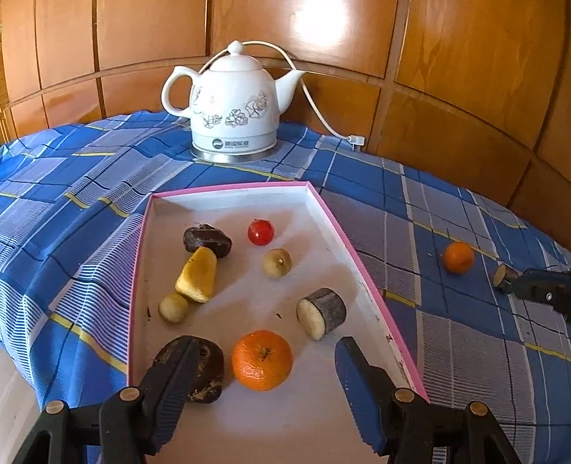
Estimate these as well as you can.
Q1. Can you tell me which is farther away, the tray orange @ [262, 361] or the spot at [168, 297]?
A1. The spot at [168, 297].

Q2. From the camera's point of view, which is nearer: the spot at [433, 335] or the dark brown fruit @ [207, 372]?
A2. The dark brown fruit @ [207, 372].

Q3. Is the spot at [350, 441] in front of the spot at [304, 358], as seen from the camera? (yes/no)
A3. Yes.

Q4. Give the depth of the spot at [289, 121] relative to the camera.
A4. 22.1 in.

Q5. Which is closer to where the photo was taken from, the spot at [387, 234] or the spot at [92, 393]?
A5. The spot at [92, 393].

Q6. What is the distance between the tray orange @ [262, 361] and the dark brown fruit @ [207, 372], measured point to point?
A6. 1.4 in.

